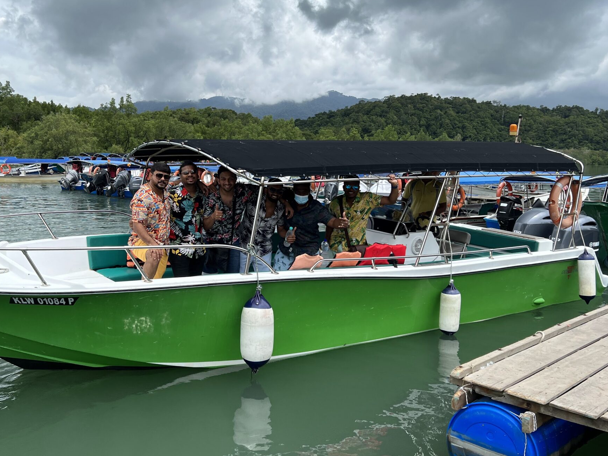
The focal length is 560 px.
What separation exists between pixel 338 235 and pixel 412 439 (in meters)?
2.72

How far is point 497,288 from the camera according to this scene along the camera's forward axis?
819 cm

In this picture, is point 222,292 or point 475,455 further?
point 222,292

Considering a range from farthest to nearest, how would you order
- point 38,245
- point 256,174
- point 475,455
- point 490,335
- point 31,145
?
1. point 31,145
2. point 490,335
3. point 38,245
4. point 256,174
5. point 475,455

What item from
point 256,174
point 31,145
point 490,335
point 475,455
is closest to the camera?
point 475,455

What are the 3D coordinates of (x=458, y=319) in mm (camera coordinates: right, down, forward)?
(1884, 1129, 7167)

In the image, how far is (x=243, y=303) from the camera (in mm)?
5665

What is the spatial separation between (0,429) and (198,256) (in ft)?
8.36

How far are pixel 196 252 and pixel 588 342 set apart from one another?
398 cm

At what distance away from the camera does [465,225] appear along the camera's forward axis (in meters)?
10.2

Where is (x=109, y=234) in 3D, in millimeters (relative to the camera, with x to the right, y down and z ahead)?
(-2543, 90, 7121)

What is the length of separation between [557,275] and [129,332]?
6670 mm

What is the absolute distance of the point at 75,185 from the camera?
115 feet

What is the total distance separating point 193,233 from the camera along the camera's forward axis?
20.7 ft

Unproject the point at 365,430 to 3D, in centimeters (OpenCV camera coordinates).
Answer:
(56, 188, 533)

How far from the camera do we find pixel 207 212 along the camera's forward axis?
21.1 feet

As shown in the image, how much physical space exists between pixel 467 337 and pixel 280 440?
3.78 m

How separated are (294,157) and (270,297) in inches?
59.9

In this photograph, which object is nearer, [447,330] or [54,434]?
[54,434]

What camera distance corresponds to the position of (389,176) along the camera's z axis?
6764 mm

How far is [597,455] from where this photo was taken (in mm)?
5020

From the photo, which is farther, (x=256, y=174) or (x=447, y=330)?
(x=447, y=330)

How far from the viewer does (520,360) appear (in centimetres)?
508
